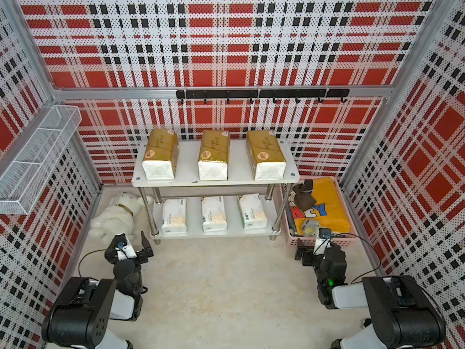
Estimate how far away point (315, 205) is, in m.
1.060
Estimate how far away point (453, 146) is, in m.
0.720
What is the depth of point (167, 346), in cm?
80.8
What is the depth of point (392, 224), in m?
0.965
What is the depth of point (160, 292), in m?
0.906
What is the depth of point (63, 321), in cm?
45.7
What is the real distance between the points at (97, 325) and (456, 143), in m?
0.985
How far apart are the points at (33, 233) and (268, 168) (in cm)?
75.8
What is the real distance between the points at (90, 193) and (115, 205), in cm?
29.0
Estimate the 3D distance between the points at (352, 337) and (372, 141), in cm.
78.8
